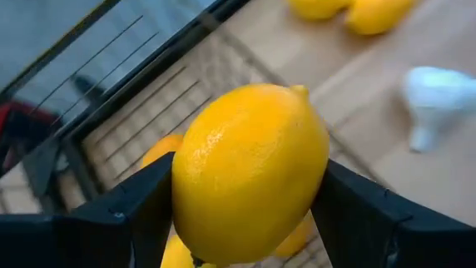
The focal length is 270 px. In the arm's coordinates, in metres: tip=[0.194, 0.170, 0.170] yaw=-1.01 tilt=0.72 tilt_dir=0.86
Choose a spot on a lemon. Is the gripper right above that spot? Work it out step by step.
Lemon: at (250, 172)
Spot straight below the gripper: (237, 167)
Offset right in the picture ≈ 0.009 m
Offset up in the picture ≈ -0.007 m
Picture right, in the arm's axes = (cos(yaw), sin(yaw)) = (cos(-1.01), sin(-1.01)) = (0.532, -0.847)
Picture up, in the arm's axes = (-sin(yaw), cos(yaw)) = (0.847, 0.532)
Move = offset right × picture right + offset up × picture up = 0.009 × (0.532, -0.847) + (-0.007) × (0.847, 0.532) = (-0.001, -0.011) m
Goal = tip + move = (0.194, 0.170) + (-0.001, -0.011) = (0.193, 0.159) m
Length of the move = √((-0.001)² + (-0.011)²) = 0.011 m
Lined up (within 0.02 m)? 0.011 < 0.02, so yes
